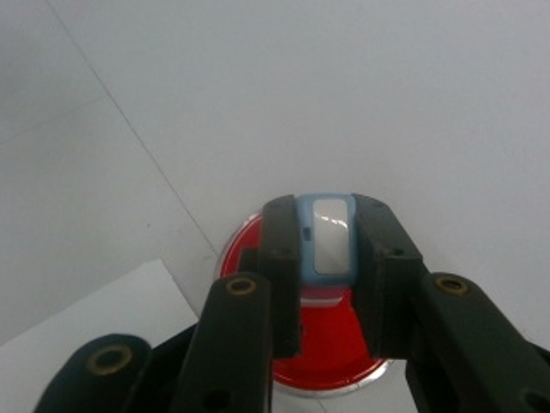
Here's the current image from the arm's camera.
The distance between the lens and point (227, 26) is 9.1in.
The distance between the lens and the red dish @ (330, 339) is 5.5in.
The distance between the lens and point (433, 184) is 7.3in.
The distance between the lens and point (492, 50) is 9.1in.
The distance between the lens and point (66, 42) is 8.7in.
The distance between the lens and point (547, 67) is 8.8in.
The straight-line distance between point (547, 67) and the red dish @ (330, 339) is 8.6in.
A string stretched from point (492, 50) to point (66, 42) would measure 10.2in.
